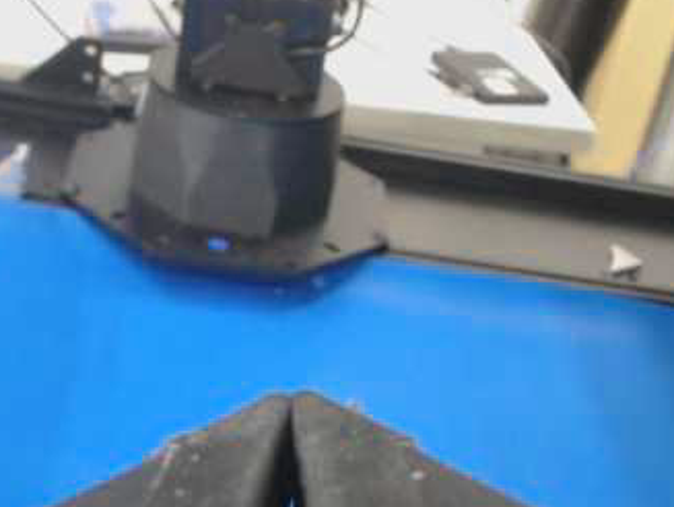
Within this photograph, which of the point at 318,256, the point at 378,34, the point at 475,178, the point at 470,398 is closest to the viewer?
the point at 470,398

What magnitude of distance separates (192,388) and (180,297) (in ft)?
0.29

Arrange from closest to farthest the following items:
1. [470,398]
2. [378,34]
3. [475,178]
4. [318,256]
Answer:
[470,398] → [318,256] → [475,178] → [378,34]

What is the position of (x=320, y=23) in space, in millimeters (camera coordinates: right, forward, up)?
(-9, 723, 121)

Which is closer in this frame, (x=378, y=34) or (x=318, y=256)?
(x=318, y=256)

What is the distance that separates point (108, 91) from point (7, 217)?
0.20m

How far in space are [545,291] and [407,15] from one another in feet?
1.85

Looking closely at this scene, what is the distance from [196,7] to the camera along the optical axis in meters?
0.71

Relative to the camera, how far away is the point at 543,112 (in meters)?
1.16

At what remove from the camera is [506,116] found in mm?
1137

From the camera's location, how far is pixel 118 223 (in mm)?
777

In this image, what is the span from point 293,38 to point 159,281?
6.05 inches

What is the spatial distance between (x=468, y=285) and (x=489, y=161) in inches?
6.67

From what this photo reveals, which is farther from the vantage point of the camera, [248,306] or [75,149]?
[75,149]

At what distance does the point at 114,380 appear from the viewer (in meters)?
0.66

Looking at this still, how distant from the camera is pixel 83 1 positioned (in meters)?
1.18

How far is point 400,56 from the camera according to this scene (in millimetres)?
1221

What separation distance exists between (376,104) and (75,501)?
1001mm

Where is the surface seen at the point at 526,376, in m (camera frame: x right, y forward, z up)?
(0.104, 0.738, -0.067)

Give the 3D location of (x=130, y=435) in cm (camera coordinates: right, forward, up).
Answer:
(-9.7, 62.1, -8.5)

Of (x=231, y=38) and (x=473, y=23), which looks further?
(x=473, y=23)

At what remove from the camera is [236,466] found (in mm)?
126

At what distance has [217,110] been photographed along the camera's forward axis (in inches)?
29.16
